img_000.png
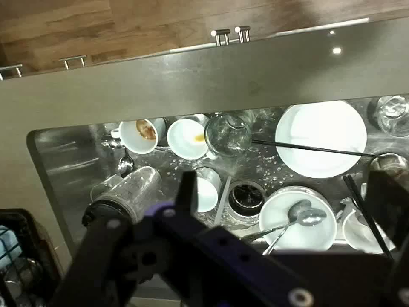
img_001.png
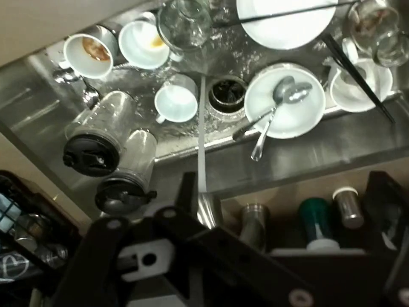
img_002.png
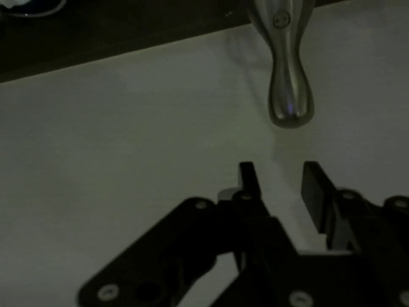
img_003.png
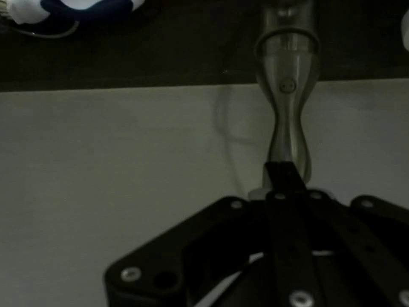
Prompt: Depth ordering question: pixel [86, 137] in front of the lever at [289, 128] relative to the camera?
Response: nope

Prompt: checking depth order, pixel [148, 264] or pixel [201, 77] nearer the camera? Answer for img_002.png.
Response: pixel [148, 264]

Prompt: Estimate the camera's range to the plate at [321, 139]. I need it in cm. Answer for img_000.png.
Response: 57.3

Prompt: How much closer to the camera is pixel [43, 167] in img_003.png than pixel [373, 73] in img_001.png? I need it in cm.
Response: 16.6

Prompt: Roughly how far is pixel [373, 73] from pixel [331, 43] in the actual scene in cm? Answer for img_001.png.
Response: 10.4

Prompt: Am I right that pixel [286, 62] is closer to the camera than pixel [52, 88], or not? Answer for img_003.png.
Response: yep

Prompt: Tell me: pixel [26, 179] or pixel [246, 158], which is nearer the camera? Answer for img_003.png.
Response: pixel [246, 158]

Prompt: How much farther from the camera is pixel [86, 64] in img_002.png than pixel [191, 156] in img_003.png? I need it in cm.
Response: 5.8

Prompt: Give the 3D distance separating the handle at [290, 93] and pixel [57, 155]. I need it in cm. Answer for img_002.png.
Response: 33.1

